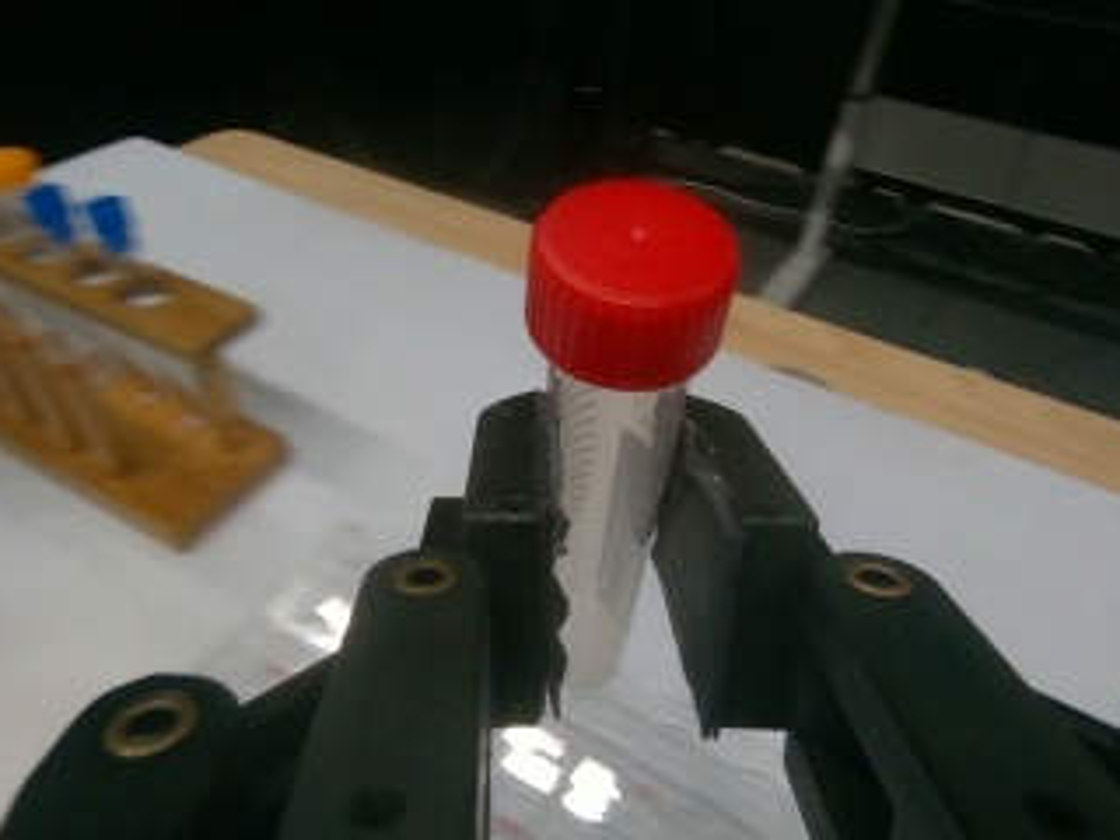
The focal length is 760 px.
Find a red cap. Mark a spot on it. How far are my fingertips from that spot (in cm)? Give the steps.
Where the fingertips would meet: pixel (590, 463), depth ≈ 11.2 cm
Red cap: pixel (631, 274), depth ≈ 5.9 cm
Ahead = object depth − fingertip depth = 5.9 − 11.2 = -5.3 cm
Right of the fingertips ≈ -0.1 cm
Down from the fingertips ≈ -1.8 cm
Distance = √(ahead² + right² + down²) = √((-5.3)² + (-0.1)² + (-1.8)²) = 5.6 cm
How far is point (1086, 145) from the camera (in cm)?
136.4
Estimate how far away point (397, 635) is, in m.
0.062
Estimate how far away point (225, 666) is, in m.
0.277
